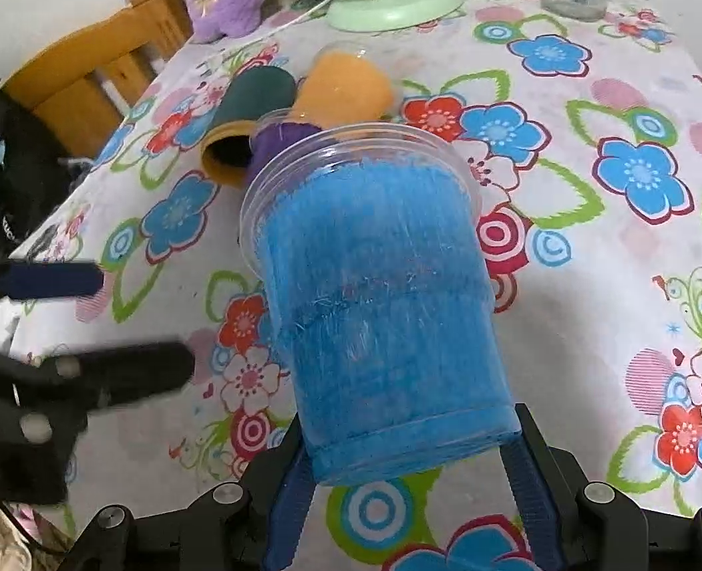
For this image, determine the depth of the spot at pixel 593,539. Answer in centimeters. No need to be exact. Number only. 5
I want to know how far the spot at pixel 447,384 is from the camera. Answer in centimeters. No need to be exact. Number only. 8
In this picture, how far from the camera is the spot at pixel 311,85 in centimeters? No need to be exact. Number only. 27
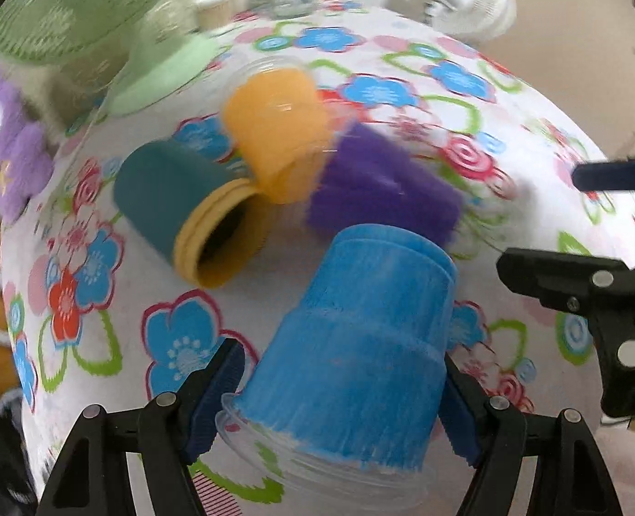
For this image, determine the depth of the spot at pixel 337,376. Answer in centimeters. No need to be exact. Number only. 7
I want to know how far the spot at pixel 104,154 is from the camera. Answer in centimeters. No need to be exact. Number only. 23
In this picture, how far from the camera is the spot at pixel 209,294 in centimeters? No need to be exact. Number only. 17
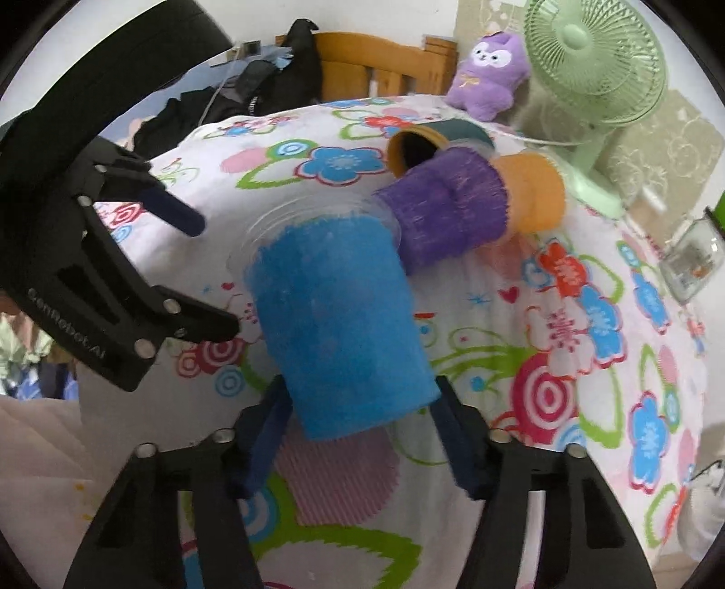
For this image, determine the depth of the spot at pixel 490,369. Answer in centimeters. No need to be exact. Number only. 14
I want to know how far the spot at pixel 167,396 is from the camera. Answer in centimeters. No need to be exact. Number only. 12
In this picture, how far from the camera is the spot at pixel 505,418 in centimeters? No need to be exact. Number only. 12
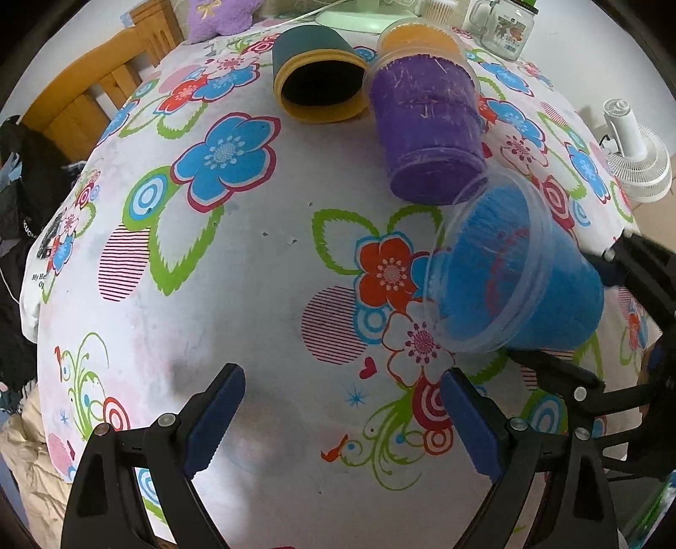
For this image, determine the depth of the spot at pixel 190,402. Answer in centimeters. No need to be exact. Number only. 8
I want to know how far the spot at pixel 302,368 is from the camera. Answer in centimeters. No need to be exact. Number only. 12
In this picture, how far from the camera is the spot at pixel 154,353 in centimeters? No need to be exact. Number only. 12
